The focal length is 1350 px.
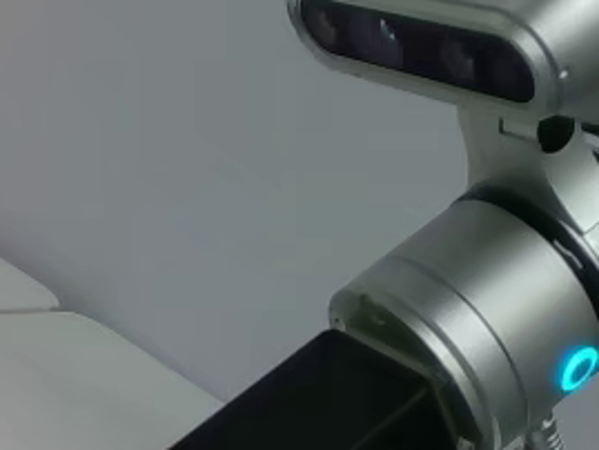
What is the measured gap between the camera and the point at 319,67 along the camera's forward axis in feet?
2.77

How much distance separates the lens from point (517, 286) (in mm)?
342

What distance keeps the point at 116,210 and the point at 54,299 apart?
7.0 cm

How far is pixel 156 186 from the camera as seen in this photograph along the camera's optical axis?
872 mm

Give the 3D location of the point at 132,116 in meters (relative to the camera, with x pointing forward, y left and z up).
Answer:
(0.875, 0.108, 0.070)

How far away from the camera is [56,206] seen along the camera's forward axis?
890 millimetres

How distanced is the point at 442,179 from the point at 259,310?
0.14 meters

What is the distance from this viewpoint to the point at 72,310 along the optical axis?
87.9 cm

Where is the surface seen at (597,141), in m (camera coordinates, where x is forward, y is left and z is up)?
(0.357, -0.078, 0.022)

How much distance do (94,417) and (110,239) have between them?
0.20 meters

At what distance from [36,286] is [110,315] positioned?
0.167 ft

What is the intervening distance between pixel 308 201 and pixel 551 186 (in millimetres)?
502

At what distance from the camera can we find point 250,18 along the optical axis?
0.85 metres

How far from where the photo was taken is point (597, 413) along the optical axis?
31.83 inches

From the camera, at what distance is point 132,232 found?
877 millimetres

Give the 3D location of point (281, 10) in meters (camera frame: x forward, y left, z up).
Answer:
(0.848, 0.011, 0.134)

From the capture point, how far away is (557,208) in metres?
0.35
